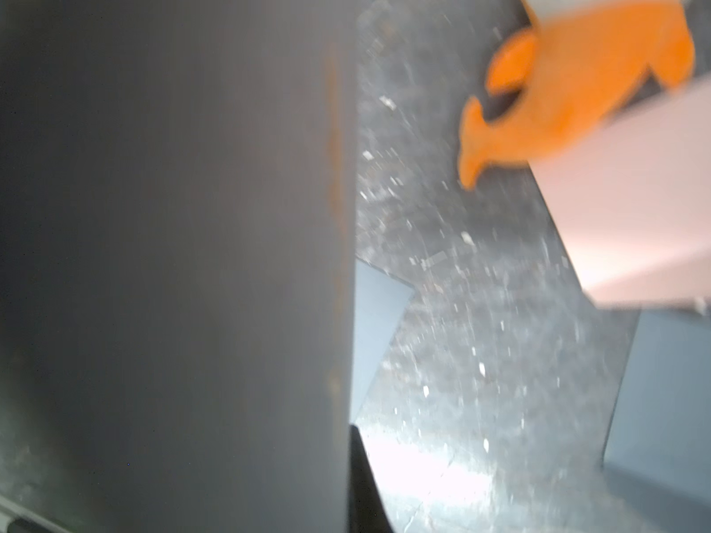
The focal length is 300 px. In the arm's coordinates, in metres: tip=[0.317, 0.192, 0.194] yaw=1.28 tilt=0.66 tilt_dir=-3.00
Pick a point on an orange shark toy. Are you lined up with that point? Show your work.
Orange shark toy: pixel (579, 61)
Spot straight below the gripper: (410, 355)
Error right in the image: about 0.119 m
Error up in the image: about 0.190 m
Image right, in the arm's axes = (cos(yaw), sin(yaw)) = (cos(1.28), sin(1.28)) = (0.287, 0.958)
Image up, in the arm's axes = (-sin(yaw), cos(yaw)) = (-0.958, 0.287)
Move = error right * image right + error up * image up = 0.119 * (0.287, 0.958) + 0.190 * (-0.958, 0.287) = (-0.148, 0.169) m
New position = tip + move = (0.317, 0.192) + (-0.148, 0.169) = (0.169, 0.361) m
Distance to move = sqrt((-0.148)^2 + 0.169^2) = 0.225 m
Lined up (within 0.02 m)? 0.225 >= 0.02, so no
